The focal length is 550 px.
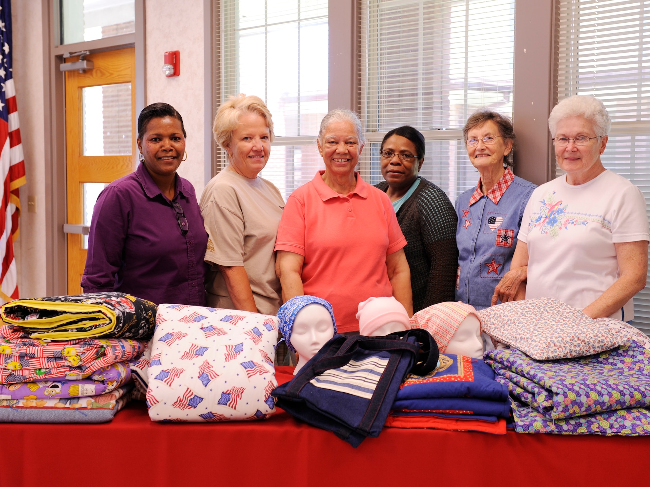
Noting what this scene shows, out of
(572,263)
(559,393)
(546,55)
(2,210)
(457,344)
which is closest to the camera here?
(559,393)

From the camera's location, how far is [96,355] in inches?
49.0

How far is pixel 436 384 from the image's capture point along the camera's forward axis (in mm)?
1190

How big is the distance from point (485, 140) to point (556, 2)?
77 centimetres

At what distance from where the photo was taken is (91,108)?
423 centimetres

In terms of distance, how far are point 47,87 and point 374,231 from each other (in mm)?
3504

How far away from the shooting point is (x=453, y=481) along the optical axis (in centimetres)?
121

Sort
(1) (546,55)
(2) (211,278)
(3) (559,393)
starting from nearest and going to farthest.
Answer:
(3) (559,393), (2) (211,278), (1) (546,55)

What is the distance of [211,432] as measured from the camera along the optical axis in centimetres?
124

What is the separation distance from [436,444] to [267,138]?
134 cm

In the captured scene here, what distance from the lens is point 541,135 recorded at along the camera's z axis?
248cm

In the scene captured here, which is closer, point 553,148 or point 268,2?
point 553,148

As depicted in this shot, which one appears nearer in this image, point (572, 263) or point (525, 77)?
point (572, 263)

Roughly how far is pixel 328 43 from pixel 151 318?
7.26ft

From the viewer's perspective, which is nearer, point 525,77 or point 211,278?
point 211,278

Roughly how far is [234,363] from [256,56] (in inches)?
103

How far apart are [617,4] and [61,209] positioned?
13.1 feet

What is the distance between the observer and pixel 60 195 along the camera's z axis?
14.3 ft

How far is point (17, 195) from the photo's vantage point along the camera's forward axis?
4291 mm

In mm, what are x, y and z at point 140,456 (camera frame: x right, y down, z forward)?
(-422, 486, 1255)

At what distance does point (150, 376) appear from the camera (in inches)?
48.9

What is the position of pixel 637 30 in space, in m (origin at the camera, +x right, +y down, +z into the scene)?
(1.31, -0.90, 2.30)

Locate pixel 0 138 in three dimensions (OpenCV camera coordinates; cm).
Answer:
(-243, -78, 413)
